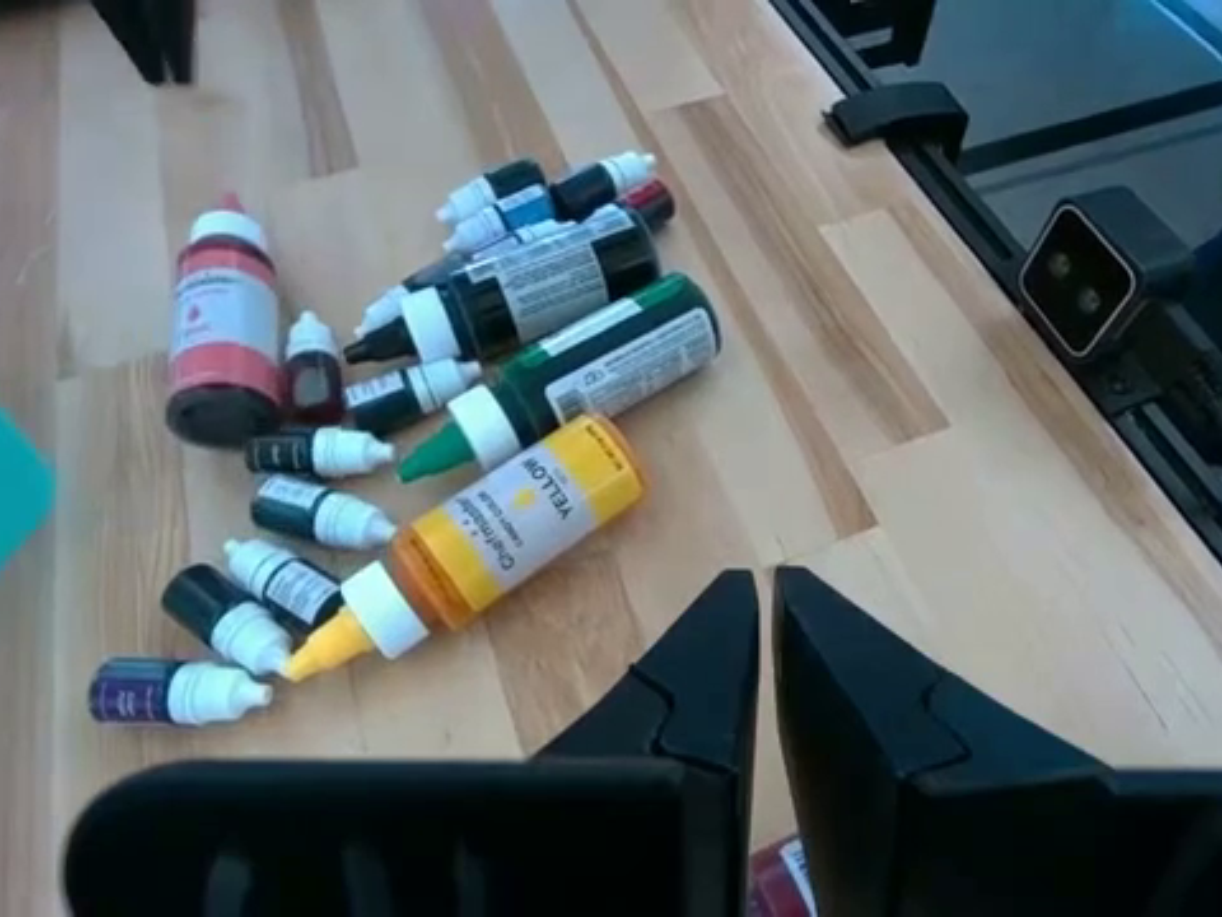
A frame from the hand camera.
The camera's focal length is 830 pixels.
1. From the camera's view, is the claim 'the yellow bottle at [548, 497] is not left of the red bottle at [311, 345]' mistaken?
No.
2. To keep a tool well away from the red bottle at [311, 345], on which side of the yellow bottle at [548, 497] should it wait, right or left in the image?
Right.
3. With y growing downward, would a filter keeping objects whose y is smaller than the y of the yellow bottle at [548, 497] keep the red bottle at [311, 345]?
Yes.
